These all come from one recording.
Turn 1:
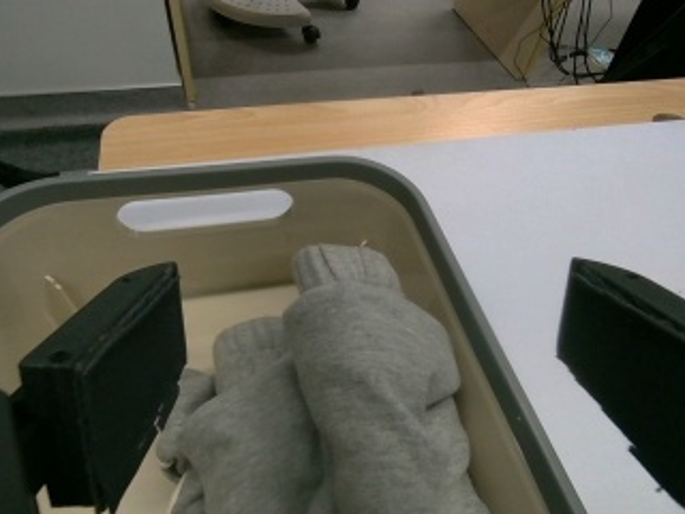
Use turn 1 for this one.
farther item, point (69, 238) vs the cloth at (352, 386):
point (69, 238)
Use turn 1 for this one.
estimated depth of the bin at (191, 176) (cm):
20.4
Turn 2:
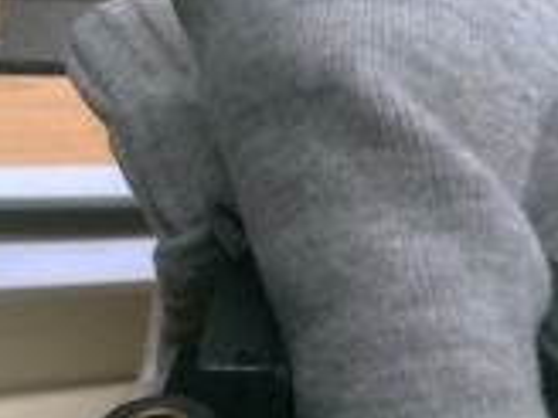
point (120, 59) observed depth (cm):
12.6
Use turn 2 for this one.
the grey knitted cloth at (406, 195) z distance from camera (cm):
7.4
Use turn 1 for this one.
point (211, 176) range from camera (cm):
20.7
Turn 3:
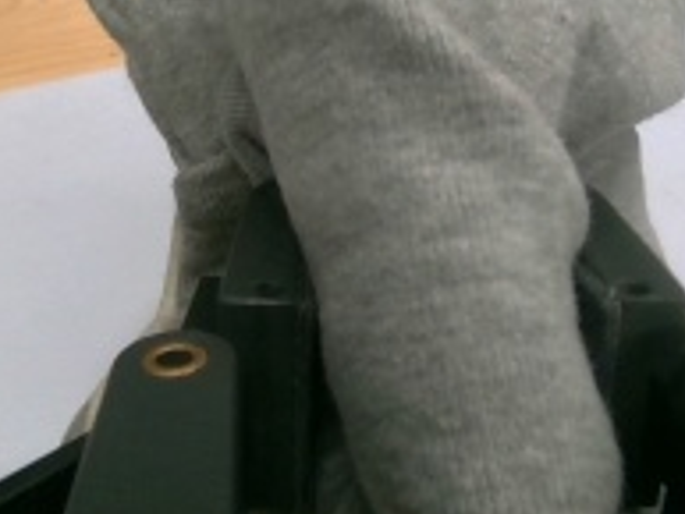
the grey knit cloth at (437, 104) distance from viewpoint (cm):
7.4
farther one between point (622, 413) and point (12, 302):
point (12, 302)
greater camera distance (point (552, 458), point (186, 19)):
point (186, 19)
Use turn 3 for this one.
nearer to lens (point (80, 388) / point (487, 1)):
point (487, 1)
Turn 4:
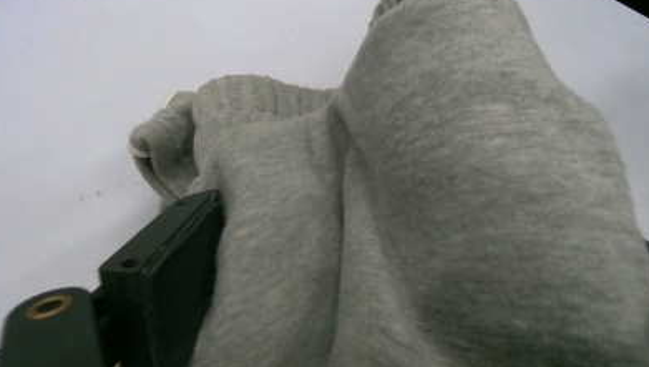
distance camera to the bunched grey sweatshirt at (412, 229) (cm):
6.5
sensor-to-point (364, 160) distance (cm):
7.9
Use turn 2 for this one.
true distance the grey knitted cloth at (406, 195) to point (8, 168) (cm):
29.8
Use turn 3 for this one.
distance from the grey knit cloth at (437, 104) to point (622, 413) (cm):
3.8
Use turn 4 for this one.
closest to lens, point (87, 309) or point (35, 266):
point (87, 309)
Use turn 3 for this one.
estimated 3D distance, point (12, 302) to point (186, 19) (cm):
16.3
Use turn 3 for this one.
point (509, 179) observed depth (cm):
7.4
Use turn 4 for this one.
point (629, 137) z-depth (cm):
21.4
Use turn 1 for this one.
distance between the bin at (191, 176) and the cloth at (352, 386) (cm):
12.4
